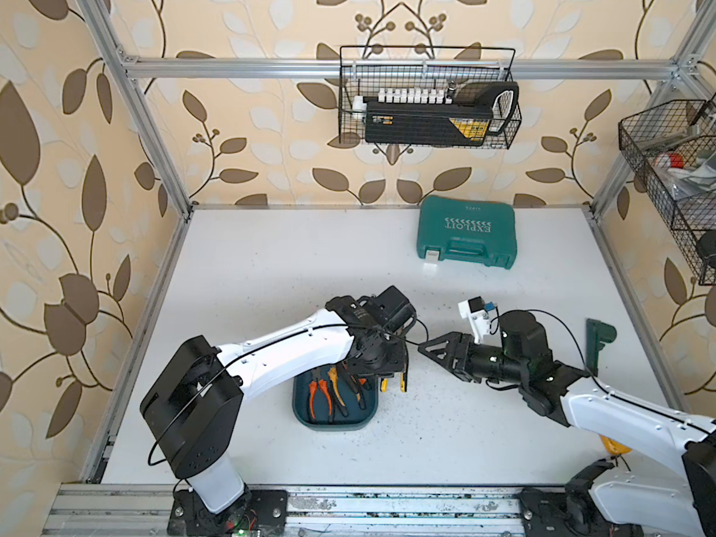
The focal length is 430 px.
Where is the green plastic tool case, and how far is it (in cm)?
(449, 228), 112.2 cm
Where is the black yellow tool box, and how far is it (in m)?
(465, 121), 0.853 m
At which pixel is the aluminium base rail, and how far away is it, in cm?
(322, 519), 76.2 cm
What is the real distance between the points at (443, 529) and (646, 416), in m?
0.413
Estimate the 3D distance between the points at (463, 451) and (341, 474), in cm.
23.8
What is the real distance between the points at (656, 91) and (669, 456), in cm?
84.3
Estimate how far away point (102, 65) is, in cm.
91.1
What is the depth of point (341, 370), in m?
0.896
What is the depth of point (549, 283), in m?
1.071
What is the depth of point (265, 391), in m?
0.505
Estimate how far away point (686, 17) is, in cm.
87.0
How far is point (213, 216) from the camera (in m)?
1.234
